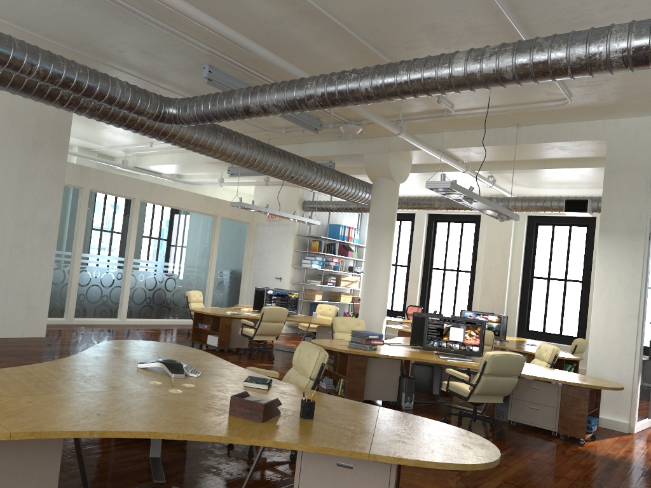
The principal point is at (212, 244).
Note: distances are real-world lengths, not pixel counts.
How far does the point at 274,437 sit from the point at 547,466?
4208 millimetres

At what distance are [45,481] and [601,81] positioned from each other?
764 cm

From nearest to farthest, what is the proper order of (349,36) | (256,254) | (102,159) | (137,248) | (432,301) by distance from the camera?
(349,36)
(137,248)
(102,159)
(256,254)
(432,301)

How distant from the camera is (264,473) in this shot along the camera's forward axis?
4.61m

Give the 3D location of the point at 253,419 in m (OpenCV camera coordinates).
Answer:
(0.24, 1.06, 3.39)

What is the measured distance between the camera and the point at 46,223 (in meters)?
10.1

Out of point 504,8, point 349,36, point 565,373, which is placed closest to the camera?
point 504,8

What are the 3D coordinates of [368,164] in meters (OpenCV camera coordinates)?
(3.02, -1.55, 10.95)

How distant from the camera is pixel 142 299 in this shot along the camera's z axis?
13973mm

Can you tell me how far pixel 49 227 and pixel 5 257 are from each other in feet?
3.21

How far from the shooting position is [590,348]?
26.7ft

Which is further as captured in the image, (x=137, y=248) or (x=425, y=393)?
(x=137, y=248)

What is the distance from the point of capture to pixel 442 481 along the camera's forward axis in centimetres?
307

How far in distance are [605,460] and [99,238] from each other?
9973 millimetres

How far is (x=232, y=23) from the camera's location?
6.50 meters

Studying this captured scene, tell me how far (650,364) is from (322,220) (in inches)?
369

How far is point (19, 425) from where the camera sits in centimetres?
282

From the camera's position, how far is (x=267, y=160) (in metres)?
9.46

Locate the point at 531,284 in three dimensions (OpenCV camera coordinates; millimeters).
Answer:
(8586, 1106, 15209)

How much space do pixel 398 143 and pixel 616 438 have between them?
5.70m

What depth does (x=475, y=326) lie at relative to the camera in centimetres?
800

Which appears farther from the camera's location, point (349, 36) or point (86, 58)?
point (86, 58)

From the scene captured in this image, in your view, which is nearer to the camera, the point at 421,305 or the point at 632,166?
the point at 632,166
